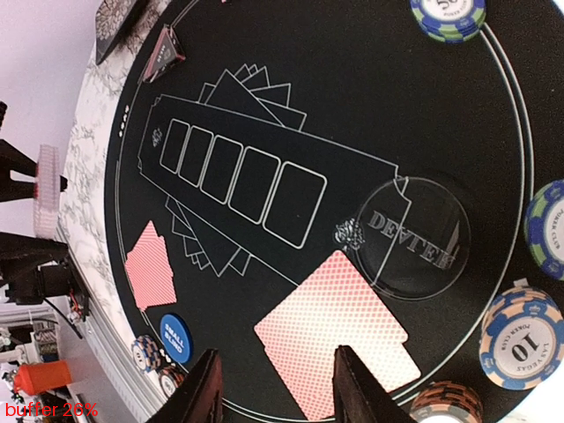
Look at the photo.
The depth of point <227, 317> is 21.9 centimetres.
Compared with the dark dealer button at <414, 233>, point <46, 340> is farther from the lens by 53.8 centimetres.
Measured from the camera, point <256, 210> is 20.2 centimetres away.
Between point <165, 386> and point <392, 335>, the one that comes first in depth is point <392, 335>.
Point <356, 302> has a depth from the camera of 15.7 centimetres.
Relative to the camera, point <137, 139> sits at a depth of 31.2 centimetres.
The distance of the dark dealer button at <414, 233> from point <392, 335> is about 5.6 centimetres.
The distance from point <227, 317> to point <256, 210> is 8.6 centimetres.
